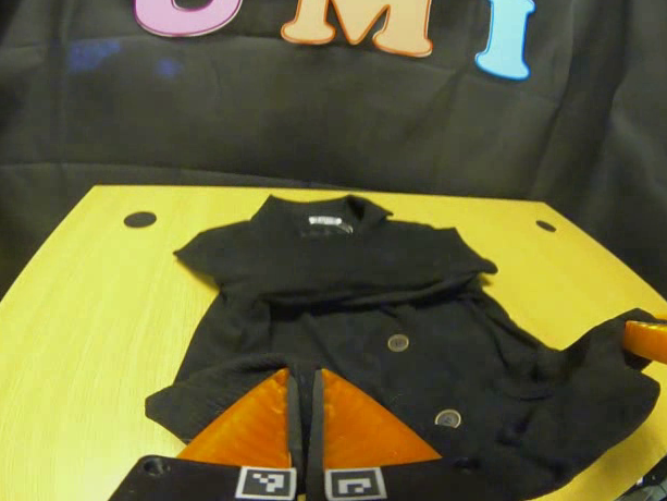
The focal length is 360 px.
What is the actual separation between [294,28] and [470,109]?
448 mm

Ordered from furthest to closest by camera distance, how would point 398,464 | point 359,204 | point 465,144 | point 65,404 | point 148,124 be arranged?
1. point 465,144
2. point 148,124
3. point 359,204
4. point 65,404
5. point 398,464

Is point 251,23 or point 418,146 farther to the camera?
point 418,146

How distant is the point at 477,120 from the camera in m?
0.715

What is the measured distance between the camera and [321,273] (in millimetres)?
325

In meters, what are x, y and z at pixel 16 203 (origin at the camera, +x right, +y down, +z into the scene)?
(-0.803, -0.118, 0.590)

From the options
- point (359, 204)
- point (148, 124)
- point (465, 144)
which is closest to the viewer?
point (359, 204)

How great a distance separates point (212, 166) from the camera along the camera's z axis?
2.312ft

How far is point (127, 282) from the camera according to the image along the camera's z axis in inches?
12.59

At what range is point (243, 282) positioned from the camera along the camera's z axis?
0.299m

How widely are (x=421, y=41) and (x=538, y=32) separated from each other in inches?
13.60

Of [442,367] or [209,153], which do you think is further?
[209,153]

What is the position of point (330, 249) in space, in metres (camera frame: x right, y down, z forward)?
(-0.003, 0.000, 0.371)

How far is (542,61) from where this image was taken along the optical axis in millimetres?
638

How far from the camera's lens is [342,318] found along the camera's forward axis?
32.2 centimetres

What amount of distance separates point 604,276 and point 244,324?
612 mm

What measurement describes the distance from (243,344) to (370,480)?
225 millimetres

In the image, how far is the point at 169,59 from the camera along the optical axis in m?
0.547

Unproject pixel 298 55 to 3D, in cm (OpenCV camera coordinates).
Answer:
(-6.6, -45.7, 60.3)

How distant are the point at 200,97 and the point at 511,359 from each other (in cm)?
73.1

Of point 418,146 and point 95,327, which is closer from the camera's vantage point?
point 95,327

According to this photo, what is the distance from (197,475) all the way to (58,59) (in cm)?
88.0

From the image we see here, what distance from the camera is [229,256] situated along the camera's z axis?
35.1cm
